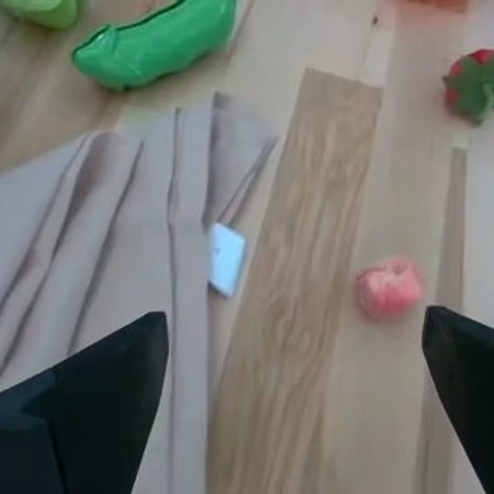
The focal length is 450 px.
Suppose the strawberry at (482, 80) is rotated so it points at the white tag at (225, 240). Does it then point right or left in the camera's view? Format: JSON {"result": "left"}
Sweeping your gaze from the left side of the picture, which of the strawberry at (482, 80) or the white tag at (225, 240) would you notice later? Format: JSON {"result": "the strawberry"}
